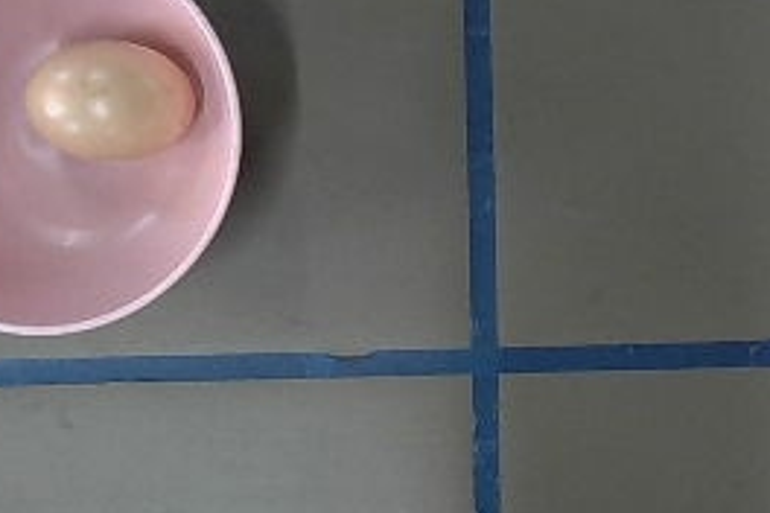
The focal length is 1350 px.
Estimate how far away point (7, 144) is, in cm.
49.6
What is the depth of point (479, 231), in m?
0.498
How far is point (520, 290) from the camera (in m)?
0.499
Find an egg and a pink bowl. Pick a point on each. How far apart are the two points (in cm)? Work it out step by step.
Egg: pixel (100, 97), depth ≈ 46.0 cm
Pink bowl: pixel (21, 237), depth ≈ 49.4 cm
Offset across the image ≈ 5.9 cm
Depth offset = 49.4 − 46.0 = 3.4 cm
Total distance = √(offset across the image² + depth offset²) = √(5.9² + 3.4²) = 6.8 cm
